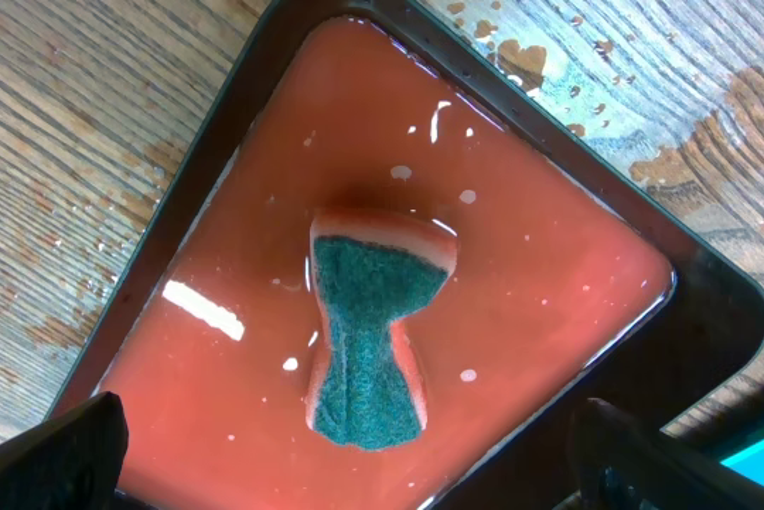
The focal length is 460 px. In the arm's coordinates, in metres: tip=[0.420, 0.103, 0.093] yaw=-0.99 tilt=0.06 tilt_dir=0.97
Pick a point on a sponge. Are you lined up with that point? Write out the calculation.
Sponge: at (384, 255)
Going straight down, the gripper lands at: (351, 278)
Error right in the picture ≈ 0.011 m
Error up in the picture ≈ 0.010 m
Picture right, in the arm's axes = (cos(yaw), sin(yaw)) = (cos(-0.99), sin(-0.99)) = (0.549, -0.836)
Picture up, in the arm's axes = (-sin(yaw), cos(yaw)) = (0.836, 0.549)
Move = error right × picture right + error up × picture up = 0.011 × (0.549, -0.836) + 0.010 × (0.836, 0.549) = (0.014, -0.004) m
New position = tip + move = (0.420, 0.103) + (0.014, -0.004) = (0.434, 0.099) m
Distance to move = √(0.014² + (-0.004)²) = 0.015 m
Lined up (within 0.02 m)? 0.015 < 0.02, so yes
